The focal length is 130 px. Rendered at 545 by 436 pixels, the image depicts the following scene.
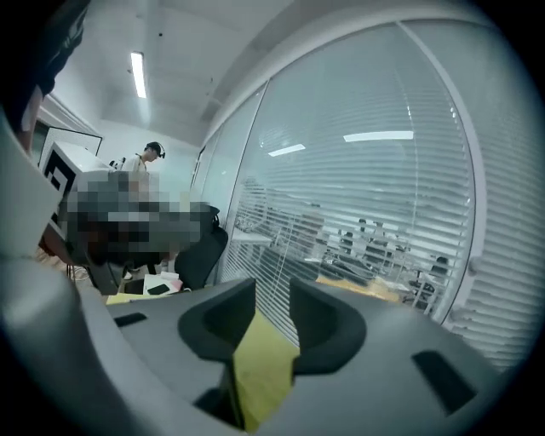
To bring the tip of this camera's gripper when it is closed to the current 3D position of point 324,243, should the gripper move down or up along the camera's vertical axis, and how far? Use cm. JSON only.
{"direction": "down", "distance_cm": 2.9}

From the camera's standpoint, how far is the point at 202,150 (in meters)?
2.636

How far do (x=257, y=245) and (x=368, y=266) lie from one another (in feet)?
1.521

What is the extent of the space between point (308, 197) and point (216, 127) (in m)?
2.246

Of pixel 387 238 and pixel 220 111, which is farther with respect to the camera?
pixel 220 111

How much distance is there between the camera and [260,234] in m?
0.600

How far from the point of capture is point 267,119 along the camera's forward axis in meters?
0.689

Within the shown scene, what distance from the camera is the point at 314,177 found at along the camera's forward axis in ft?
1.375

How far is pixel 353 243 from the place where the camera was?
0.307m

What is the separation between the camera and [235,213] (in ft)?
2.575

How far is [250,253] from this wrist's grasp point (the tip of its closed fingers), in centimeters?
56.2

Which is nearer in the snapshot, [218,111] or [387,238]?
[387,238]

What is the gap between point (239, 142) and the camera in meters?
0.915

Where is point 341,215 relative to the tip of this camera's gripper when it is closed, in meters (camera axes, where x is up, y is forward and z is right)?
(0.056, 0.236, 0.197)

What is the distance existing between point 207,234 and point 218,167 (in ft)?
2.465

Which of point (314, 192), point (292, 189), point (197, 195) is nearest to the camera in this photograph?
point (314, 192)

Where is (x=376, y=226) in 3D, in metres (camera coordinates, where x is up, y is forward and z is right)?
(-0.025, 0.269, 0.254)

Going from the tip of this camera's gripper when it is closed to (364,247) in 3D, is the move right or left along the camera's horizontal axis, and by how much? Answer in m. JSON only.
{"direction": "right", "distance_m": 0.237}

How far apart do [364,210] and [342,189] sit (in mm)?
89

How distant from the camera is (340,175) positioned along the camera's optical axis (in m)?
0.354

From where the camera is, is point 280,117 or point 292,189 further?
point 280,117

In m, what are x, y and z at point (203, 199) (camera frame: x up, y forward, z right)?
(0.203, 1.468, -0.888)

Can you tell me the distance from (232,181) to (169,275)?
87.1cm

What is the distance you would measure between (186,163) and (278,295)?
11.951ft

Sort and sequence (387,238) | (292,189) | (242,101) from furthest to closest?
1. (242,101)
2. (292,189)
3. (387,238)

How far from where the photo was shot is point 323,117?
40.9 cm

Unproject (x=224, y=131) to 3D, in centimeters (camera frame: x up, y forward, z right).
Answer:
(107.6, 140.0, -63.8)
